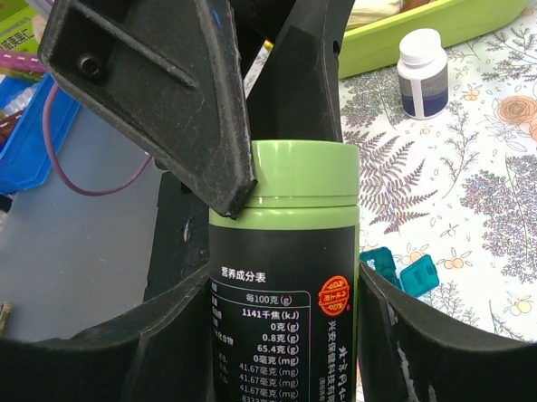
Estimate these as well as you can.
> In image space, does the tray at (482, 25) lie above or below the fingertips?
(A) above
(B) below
A
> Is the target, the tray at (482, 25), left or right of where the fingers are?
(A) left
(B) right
B
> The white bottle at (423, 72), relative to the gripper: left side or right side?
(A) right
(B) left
A
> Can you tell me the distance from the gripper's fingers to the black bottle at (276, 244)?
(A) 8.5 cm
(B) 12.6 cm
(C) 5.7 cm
C
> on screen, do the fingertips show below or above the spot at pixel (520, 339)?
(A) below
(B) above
B
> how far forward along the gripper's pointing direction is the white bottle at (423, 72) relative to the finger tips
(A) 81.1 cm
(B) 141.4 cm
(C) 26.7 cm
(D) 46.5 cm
C
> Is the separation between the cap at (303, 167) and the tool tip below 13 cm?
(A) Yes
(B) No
A
